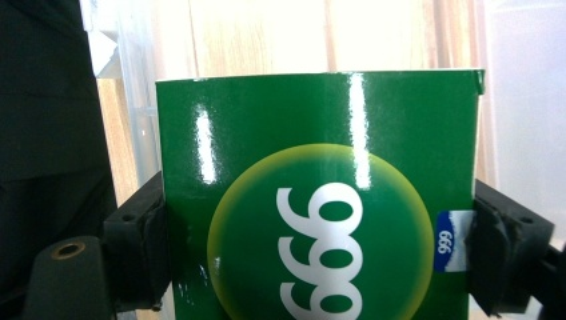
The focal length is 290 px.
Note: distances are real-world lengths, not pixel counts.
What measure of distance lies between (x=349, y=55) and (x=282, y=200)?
0.16 m

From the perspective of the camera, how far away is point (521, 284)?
6.6cm

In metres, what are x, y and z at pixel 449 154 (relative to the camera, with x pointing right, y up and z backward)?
(0.041, 0.002, -0.070)

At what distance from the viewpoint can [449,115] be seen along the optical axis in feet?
0.23

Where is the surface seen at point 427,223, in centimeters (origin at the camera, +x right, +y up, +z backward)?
(3.7, -1.6, -7.2)

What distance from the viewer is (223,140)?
70mm

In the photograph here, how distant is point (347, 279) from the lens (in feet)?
0.24

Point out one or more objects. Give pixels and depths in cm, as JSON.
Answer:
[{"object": "green box", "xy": [321, 200], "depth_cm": 7.0}]

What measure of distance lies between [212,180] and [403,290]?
5.6cm

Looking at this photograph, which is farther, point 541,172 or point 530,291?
point 541,172

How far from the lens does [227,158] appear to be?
0.07 m

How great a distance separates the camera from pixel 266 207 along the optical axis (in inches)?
2.78

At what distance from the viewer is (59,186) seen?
8.65 inches

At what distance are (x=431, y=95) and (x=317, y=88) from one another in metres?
0.03

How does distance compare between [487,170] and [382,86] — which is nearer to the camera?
[382,86]

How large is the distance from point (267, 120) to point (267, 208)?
2.1 cm

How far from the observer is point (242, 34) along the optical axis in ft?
0.64

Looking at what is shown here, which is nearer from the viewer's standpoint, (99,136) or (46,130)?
(46,130)
